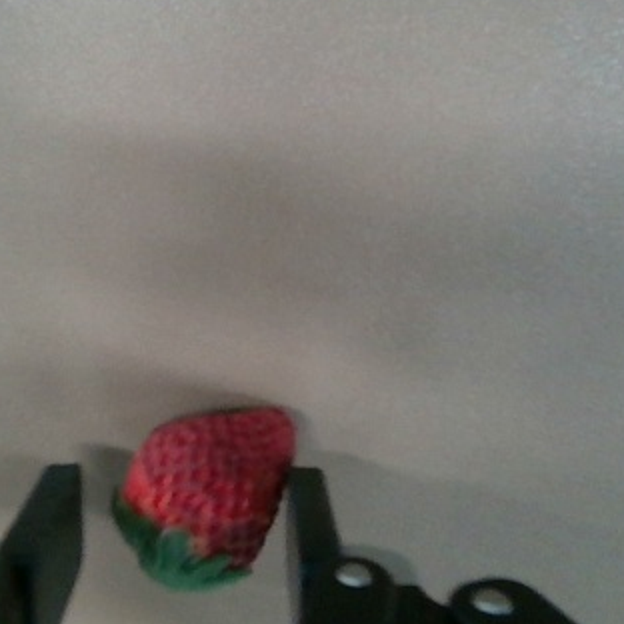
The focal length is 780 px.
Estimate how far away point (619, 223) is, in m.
0.152
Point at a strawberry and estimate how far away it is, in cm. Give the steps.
Location: (197, 505)
Edges: (158, 579), (243, 409)
Size in pixels = √((243 − 158)² + (579 − 409)²) = 190 px
Actual size ≈ 3.5 cm
Distance = focal length × actual size / size in pixels = 780 × 3.5 / 190 = 14.4 cm
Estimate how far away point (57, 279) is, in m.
0.157
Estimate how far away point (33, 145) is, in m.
0.150
